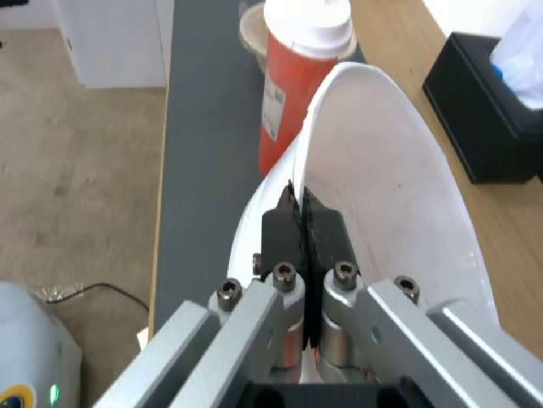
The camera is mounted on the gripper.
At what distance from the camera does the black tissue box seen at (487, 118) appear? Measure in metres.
About 0.450 metres.
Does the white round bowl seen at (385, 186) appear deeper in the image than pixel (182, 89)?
nope
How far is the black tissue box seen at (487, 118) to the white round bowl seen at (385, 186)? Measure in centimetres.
About 35.5 centimetres.
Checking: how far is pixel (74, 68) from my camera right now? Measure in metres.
About 1.342 metres from the camera.
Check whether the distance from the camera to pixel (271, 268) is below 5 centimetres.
nope
